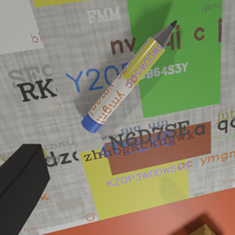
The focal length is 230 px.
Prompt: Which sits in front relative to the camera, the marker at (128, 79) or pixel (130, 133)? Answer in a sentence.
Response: Between pixel (130, 133) and the marker at (128, 79), the nearer to the camera turns out to be the marker at (128, 79).

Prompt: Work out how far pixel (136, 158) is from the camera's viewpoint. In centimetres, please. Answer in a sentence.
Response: Pixel (136, 158) appears at a camera distance of 24.2 cm.

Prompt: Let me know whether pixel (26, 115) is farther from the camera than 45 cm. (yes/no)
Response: no

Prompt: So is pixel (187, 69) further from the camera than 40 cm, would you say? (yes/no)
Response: no

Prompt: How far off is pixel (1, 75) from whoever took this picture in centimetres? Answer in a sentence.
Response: From where the picture was taken, pixel (1, 75) is about 19.6 cm away.

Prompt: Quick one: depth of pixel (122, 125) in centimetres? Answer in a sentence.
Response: Relative to the camera, pixel (122, 125) sits at a depth of 22.4 cm.

